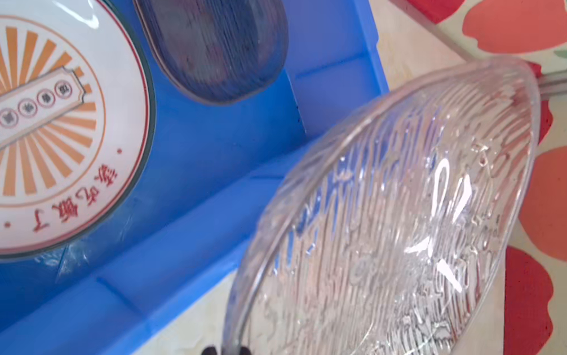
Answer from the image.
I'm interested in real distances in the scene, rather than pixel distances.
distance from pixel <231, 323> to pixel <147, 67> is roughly 21.6 centimeters
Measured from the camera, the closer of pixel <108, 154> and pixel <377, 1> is pixel <108, 154>.
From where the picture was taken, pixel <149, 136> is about 25.8 centimeters away.
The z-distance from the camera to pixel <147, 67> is 25.8 centimeters.
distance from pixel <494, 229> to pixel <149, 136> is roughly 20.7 centimeters
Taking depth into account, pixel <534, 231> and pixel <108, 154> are 77.1 centimeters apart.
